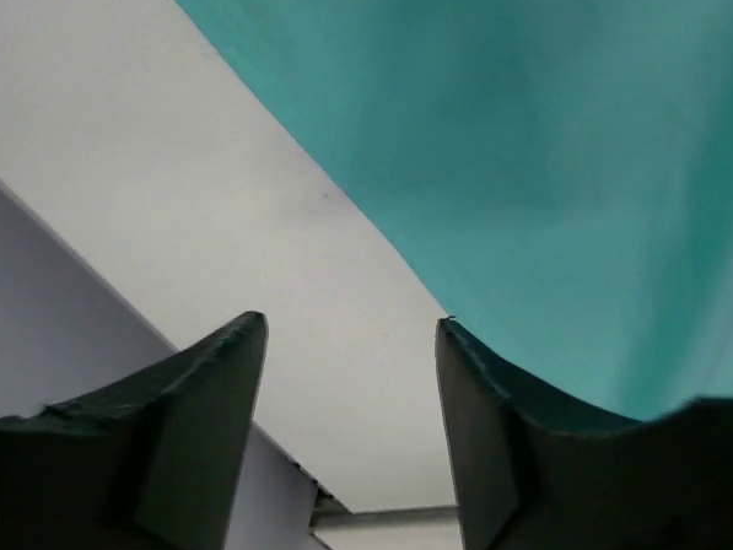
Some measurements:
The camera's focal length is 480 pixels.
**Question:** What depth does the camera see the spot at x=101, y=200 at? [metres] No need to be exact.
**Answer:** 0.23 metres from the camera.

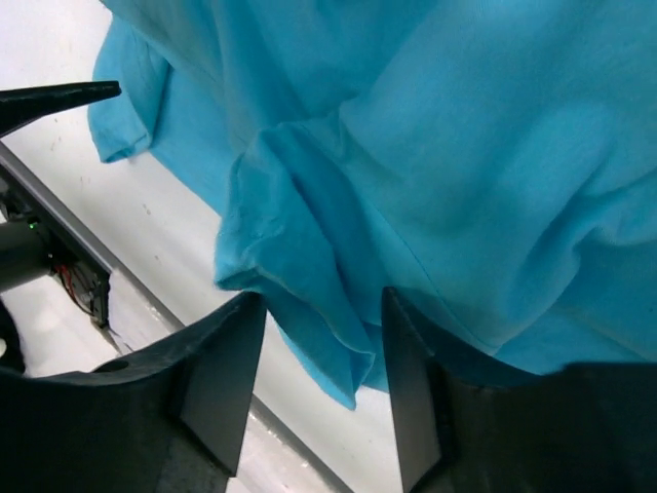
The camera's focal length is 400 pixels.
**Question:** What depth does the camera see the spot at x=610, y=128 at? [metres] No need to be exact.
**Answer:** 0.10 metres from the camera.

